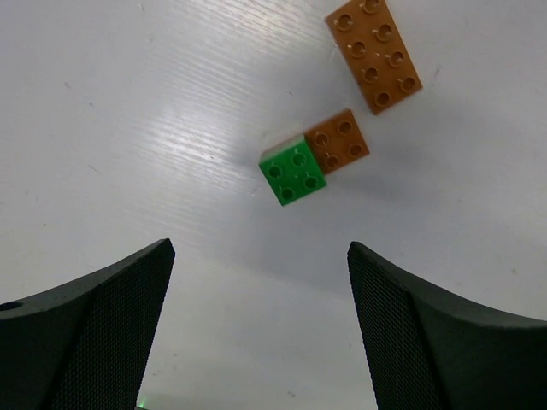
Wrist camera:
Euclidean distance to the green brick at column 289, row 166 from fingertips - 68 mm
